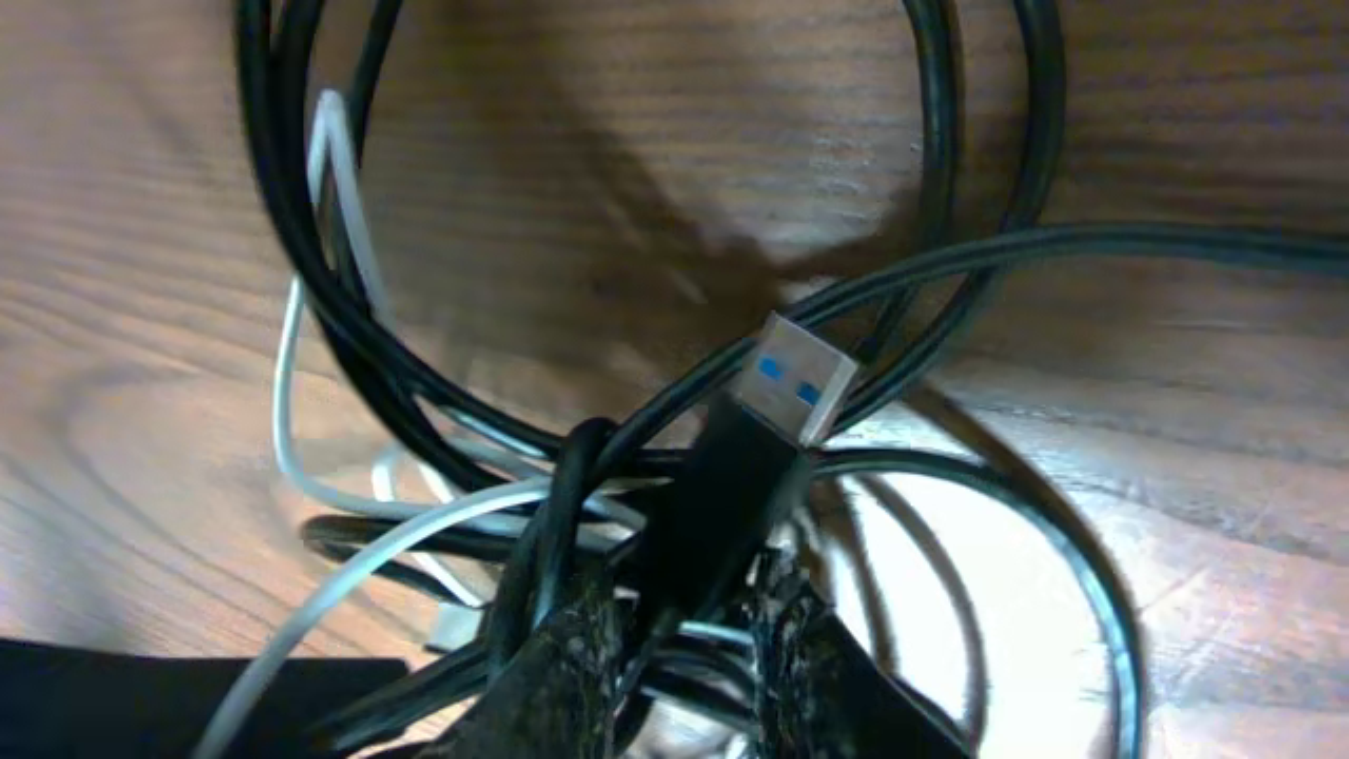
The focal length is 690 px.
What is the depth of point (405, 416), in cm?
12.6
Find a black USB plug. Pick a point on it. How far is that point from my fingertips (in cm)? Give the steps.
Where the fingertips would meet: at (666, 628), depth ≈ 9.5 cm
Black USB plug: at (743, 481), depth ≈ 9.8 cm
Ahead = object depth - fingertip depth = 9.8 - 9.5 = 0.3 cm
Right of the fingertips ≈ 1.1 cm
Down from the fingertips ≈ -2.0 cm
Straight-line distance = sqrt(ahead^2 + right^2 + down^2) = sqrt(0.3^2 + 1.1^2 + (-2.0)^2) = 2.3 cm
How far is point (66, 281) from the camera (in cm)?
22.0
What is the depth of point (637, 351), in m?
0.134
